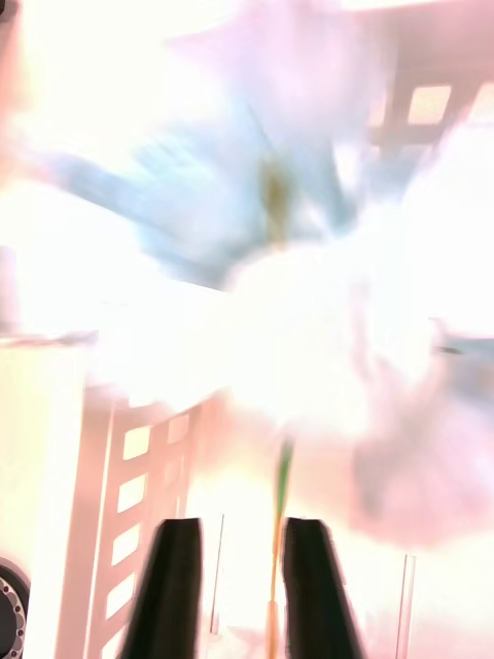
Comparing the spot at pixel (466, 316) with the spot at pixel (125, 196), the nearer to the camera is the spot at pixel (466, 316).
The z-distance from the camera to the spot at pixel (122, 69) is 302 millimeters.
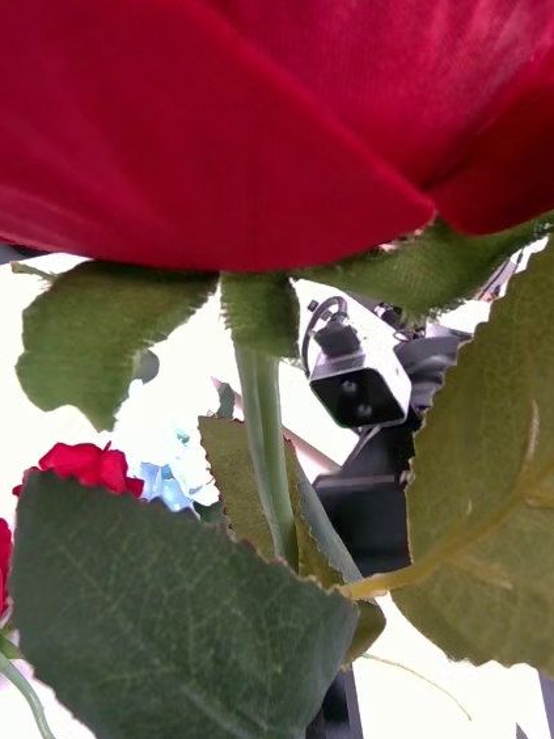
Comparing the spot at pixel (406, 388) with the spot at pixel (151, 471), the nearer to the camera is the spot at pixel (406, 388).
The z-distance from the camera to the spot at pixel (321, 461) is 605 millimeters.
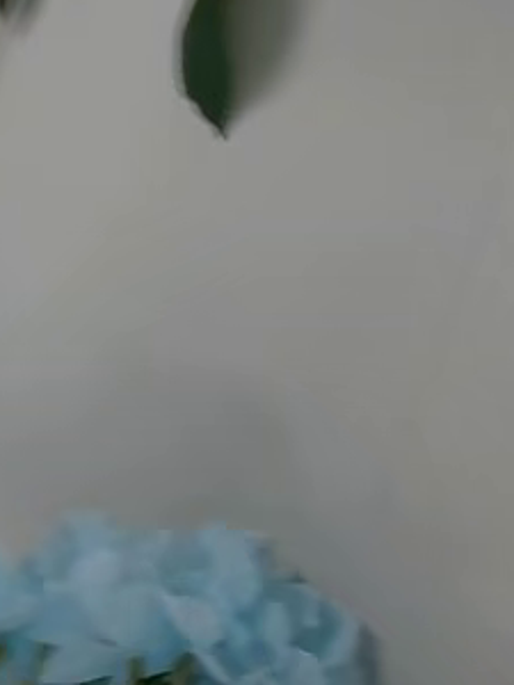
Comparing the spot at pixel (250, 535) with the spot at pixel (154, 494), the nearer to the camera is the spot at pixel (250, 535).
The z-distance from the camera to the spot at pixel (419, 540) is 300 millimeters.
